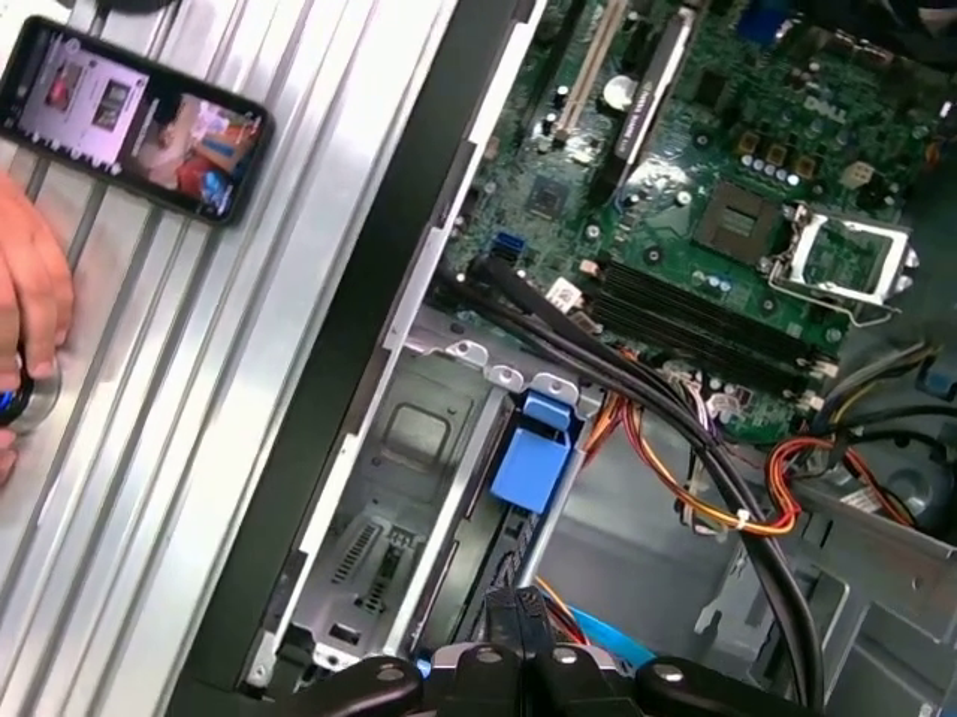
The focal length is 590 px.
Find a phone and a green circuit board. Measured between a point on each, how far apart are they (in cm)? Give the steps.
Phone: at (157, 133), depth ≈ 35.4 cm
Green circuit board: at (736, 118), depth ≈ 34.6 cm
Difference across the image ≈ 34.7 cm
Depth difference = 35.4 - 34.6 = 0.8 cm
Total distance = √(difference across the image² + depth difference²) = √(34.7² + 0.8²) = 34.7 cm
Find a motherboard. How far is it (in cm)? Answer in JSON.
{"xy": [699, 172], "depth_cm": 35.0}
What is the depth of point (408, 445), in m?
0.368
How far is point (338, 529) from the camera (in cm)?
35.4
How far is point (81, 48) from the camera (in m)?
0.354
